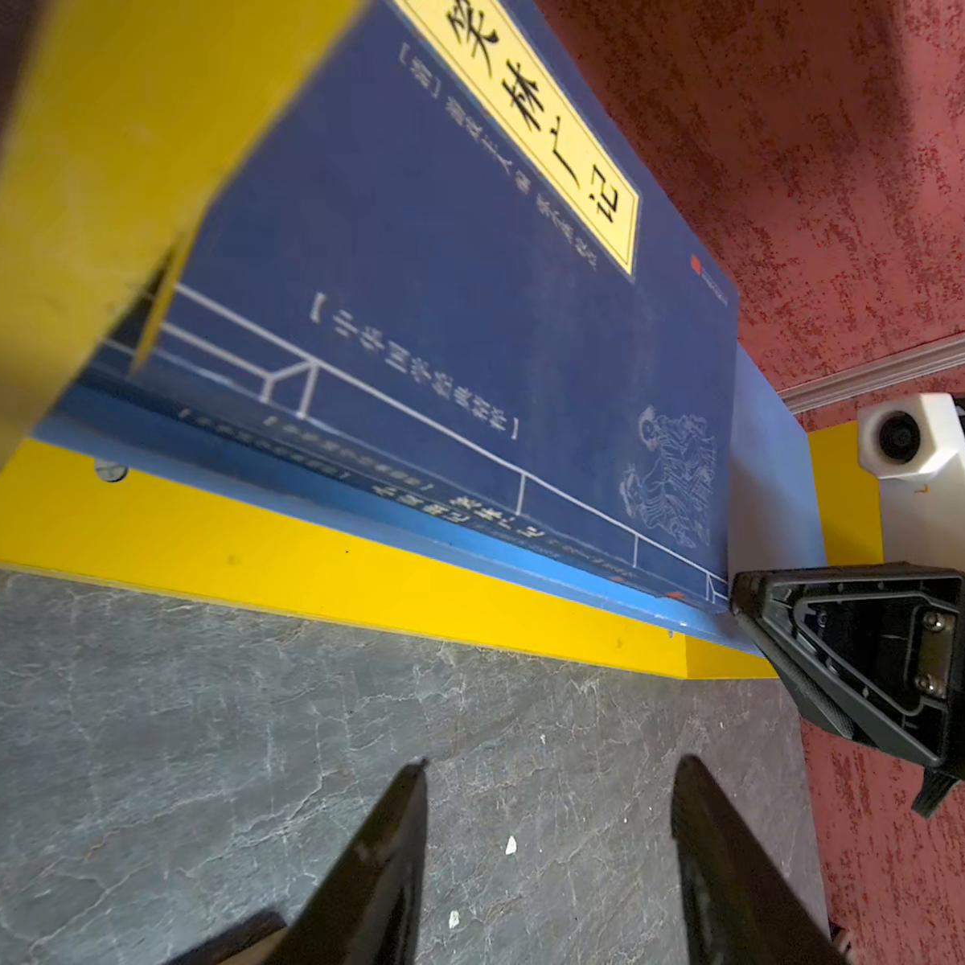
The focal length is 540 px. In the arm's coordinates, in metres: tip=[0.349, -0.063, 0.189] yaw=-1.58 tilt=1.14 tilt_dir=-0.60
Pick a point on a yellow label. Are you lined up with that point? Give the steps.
Yellow label: pixel (474, 34)
Going straight down, the gripper lands at: (165, 759)
Error right in the picture ≈ -0.028 m (as if seen from straight overhead; perspective puts the point's pixel right of the landing spot)
Error up in the picture ≈ 0.153 m
Picture right, in the arm's axes = (cos(yaw), sin(yaw)) = (cos(-1.58), sin(-1.58)) = (-0.009, -1.000)
Picture up, in the arm's axes = (-sin(yaw), cos(yaw)) = (1.000, -0.009)
Move = error right · picture right + error up · picture up = -0.028 · (-0.009, -1.000) + 0.153 · (1.000, -0.009) = (0.153, 0.027) m
Goal = tip + move = (0.349, -0.063) + (0.153, 0.027) = (0.502, -0.036) m
Distance to move = √(0.153² + 0.027²) = 0.155 m
Lined up (within 0.02 m)? 0.155 ≥ 0.02, so no
